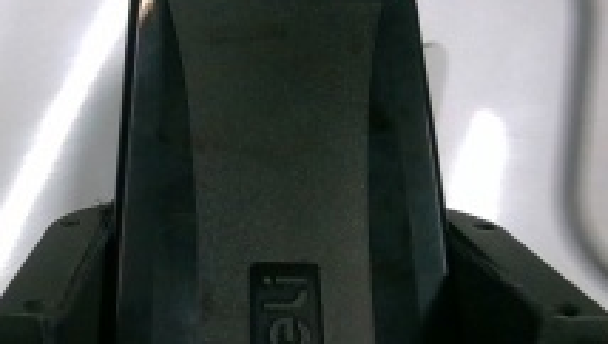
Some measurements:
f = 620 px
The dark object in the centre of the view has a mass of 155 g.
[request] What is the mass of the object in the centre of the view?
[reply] The object in the centre has a mass of 155 g.
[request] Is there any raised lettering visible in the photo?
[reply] Yes, there is.
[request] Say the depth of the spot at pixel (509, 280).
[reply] About 7.4 cm.
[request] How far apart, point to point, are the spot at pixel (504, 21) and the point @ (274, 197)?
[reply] About 9.5 cm.
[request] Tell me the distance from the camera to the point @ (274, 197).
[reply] About 8.4 cm.
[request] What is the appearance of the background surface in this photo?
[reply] Shiny, light grey surface
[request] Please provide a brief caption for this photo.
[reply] A dark object with partly visible lettering is seen up close between gripper fingers.
